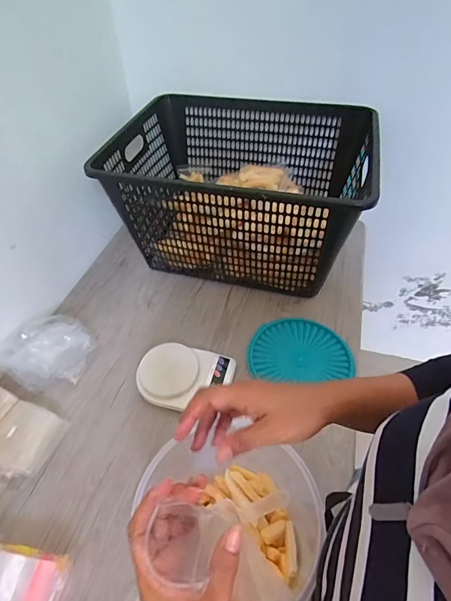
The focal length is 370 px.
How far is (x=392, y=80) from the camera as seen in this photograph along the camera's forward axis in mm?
714

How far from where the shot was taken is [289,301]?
863 millimetres

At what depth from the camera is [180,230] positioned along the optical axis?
75.9cm

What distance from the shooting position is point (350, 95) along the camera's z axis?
81.0 centimetres

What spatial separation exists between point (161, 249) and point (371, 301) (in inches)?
32.03

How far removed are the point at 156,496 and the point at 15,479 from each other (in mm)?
436

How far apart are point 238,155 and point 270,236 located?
0.395m

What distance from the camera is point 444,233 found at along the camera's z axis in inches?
40.28

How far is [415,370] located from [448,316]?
982mm

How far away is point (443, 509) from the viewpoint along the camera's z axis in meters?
0.225

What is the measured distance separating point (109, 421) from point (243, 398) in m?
0.432

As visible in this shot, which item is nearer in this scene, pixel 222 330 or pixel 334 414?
pixel 334 414

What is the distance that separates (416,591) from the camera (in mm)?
220

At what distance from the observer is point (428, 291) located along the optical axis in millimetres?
1203

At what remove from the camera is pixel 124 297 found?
86.9 centimetres

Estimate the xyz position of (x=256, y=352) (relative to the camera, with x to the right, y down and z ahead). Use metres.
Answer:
(0.064, 0.105, 0.767)

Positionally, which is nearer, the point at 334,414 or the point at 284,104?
the point at 334,414

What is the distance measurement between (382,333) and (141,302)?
0.945m

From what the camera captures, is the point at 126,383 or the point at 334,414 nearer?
the point at 334,414

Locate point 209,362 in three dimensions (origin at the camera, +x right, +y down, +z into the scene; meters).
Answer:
(-0.032, 0.121, 0.735)

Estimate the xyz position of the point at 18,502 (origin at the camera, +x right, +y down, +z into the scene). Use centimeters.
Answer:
(-32.6, 31.6, 59.8)

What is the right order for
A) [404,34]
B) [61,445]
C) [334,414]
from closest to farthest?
[334,414]
[404,34]
[61,445]

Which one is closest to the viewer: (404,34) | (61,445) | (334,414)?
(334,414)
